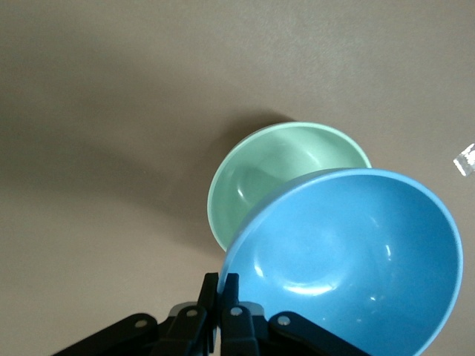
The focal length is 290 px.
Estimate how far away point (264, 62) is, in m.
0.235
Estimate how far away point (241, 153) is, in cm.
24.5
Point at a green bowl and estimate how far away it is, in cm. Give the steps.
Pixel: (280, 152)
Edges: (208, 209), (342, 132)
Span in the image = √((342 - 208)² + (209 - 132)²) = 155 px
True span ≈ 12.4 cm
Distance from the camera = focal length × true span / span in the image = 290 × 12.4 / 155 = 23.2 cm
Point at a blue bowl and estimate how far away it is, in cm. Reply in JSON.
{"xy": [353, 250], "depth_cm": 18.1}
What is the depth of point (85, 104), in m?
0.237
